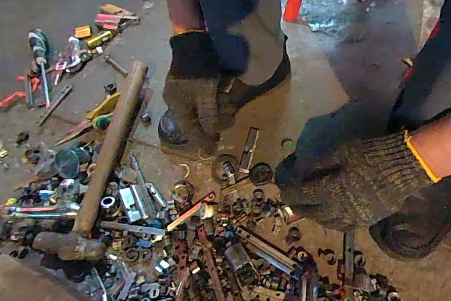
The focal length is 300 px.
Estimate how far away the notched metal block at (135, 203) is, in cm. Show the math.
Edges: (126, 187), (138, 220)
True span ≈ 5.3 cm
Apparent span = √((138 − 126)² + (220 − 187)²) = 35 px
Distance from the camera = focal length × true span ÷ apparent span = 300 × 5.3 ÷ 35 = 45.4 cm
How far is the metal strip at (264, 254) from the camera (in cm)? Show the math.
Edges: (235, 230), (299, 273)
True span ≈ 10.4 cm
Apparent span = √((299 − 235)² + (273 − 230)²) = 77 px
Distance from the camera = focal length × true span ÷ apparent span = 300 × 10.4 ÷ 77 = 40.5 cm
